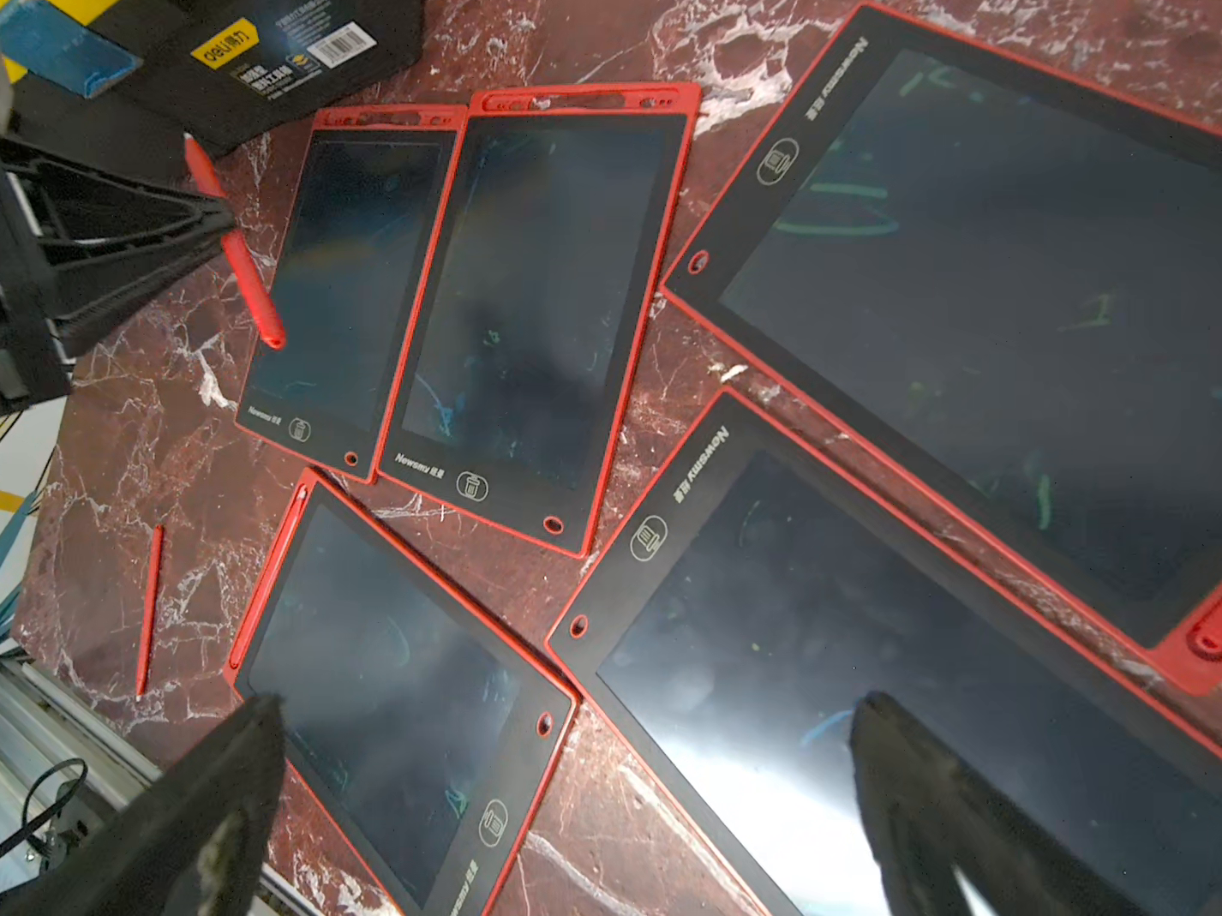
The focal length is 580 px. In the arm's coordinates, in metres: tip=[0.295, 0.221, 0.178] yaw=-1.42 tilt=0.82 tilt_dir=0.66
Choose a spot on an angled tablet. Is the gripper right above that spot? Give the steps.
Angled tablet: at (426, 710)
Where the gripper would land: (748, 614)
Offset right in the image: about -0.168 m
Offset up in the image: about -0.055 m
Image right, in the arm's axes = (cos(yaw), sin(yaw)) = (cos(-1.42), sin(-1.42)) = (0.150, -0.989)
Image up, in the arm's axes = (-sin(yaw), cos(yaw)) = (0.989, 0.150)
Move = offset right * image right + offset up * image up = -0.168 * (0.150, -0.989) + (-0.055) * (0.989, 0.150) = (-0.080, 0.158) m
New position = tip + move = (0.295, 0.221) + (-0.080, 0.158) = (0.215, 0.379) m
Distance to move = sqrt((-0.080)^2 + 0.158^2) = 0.177 m
Lined up (within 0.02 m)? 0.177 >= 0.02, so no
